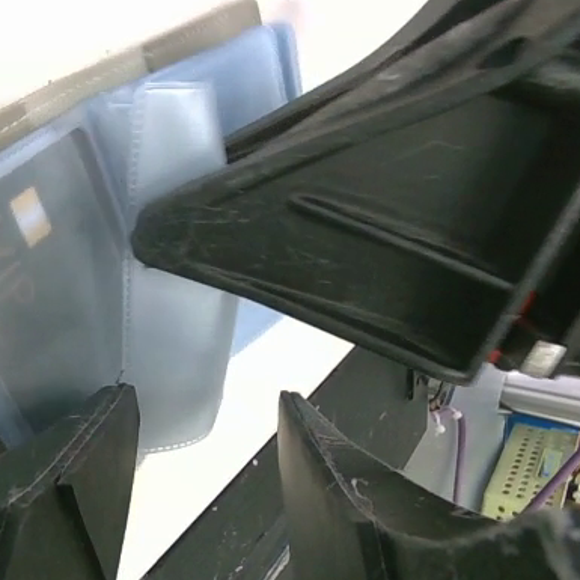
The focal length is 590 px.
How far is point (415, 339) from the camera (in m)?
0.13
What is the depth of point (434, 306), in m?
0.13
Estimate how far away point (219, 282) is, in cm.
13.1
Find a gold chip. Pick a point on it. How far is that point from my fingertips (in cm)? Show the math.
Where the fingertips would meet: pixel (205, 397), depth: about 15.0 cm
Gold chip: pixel (32, 214), depth: about 13.7 cm
Ahead = object depth - fingertip depth = 13.7 - 15.0 = -1.3 cm
Right of the fingertips: about -4.0 cm
Down from the fingertips: about -4.4 cm
Straight-line distance = sqrt(ahead^2 + right^2 + down^2) = sqrt((-1.3)^2 + (-4.0)^2 + (-4.4)^2) = 6.1 cm
